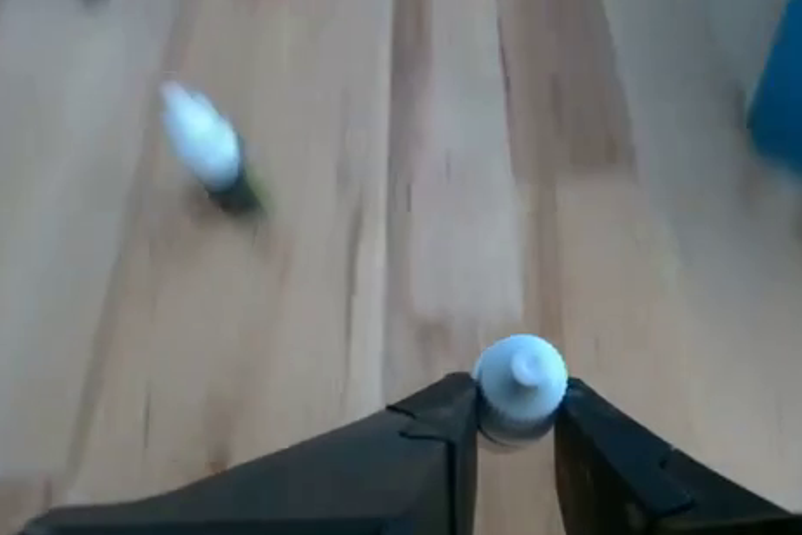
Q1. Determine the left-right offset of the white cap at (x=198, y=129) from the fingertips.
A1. Left by 9.0 cm.

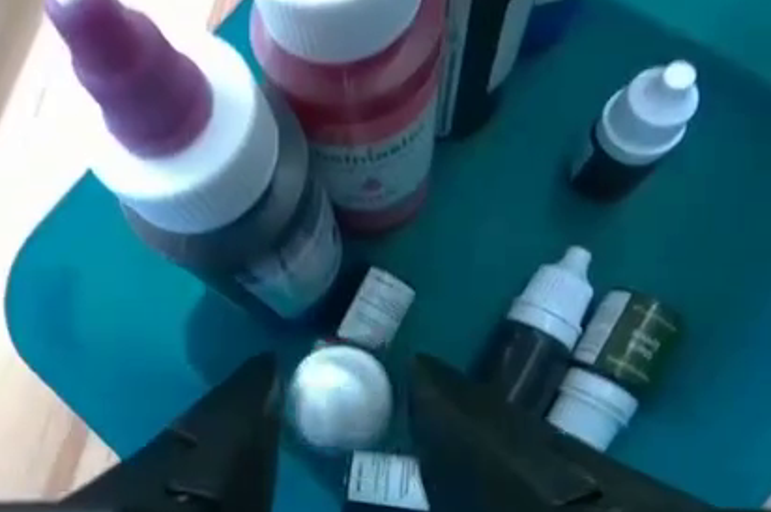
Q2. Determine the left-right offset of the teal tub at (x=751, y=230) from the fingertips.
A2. Right by 11.3 cm.

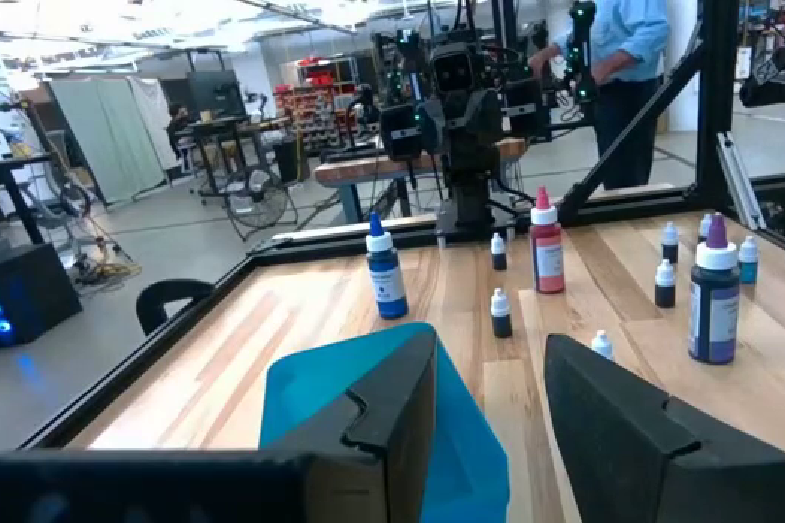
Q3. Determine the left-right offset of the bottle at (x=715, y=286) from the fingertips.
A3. Right by 18.8 cm.

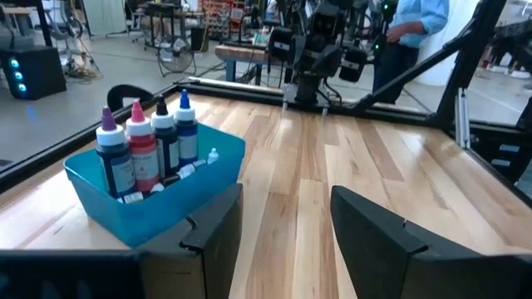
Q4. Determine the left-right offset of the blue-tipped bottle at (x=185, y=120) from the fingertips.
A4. Left by 12.8 cm.

